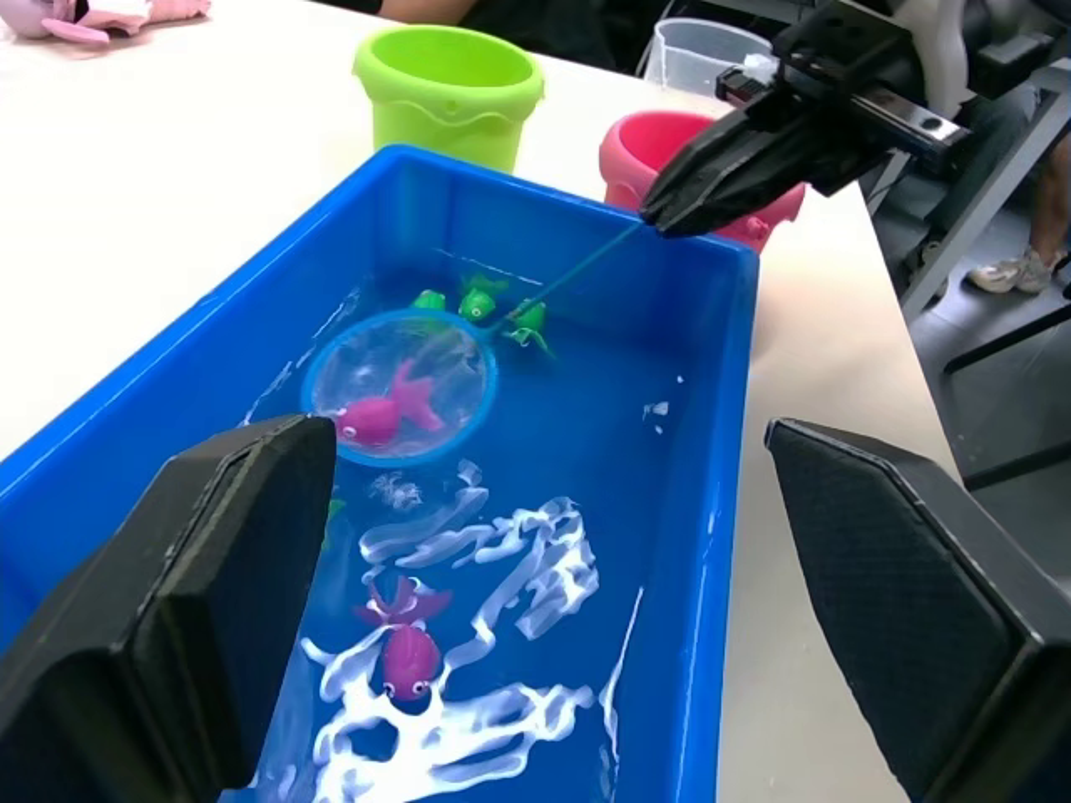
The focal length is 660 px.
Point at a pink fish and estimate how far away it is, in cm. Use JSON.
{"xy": [410, 656], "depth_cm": 20.4}
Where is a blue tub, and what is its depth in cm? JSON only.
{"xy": [626, 425], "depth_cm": 29.1}
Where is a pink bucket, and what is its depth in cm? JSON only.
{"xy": [663, 132], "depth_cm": 34.8}
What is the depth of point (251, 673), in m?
0.066
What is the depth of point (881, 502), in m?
0.071
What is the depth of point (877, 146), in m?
0.236
